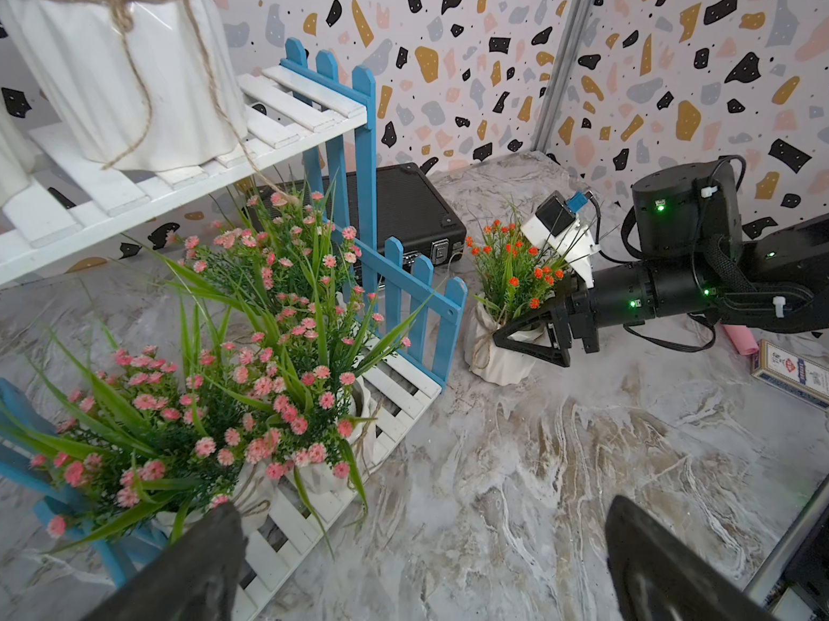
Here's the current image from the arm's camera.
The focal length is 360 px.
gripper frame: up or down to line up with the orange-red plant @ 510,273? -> The gripper should go down.
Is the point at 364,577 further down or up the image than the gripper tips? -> The point at 364,577 is further down in the image.
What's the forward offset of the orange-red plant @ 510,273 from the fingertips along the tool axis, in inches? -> Roughly 11.0 inches ahead of the tips.
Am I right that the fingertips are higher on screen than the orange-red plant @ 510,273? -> No.
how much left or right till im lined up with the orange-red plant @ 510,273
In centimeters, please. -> Maybe 8.9 centimeters right.
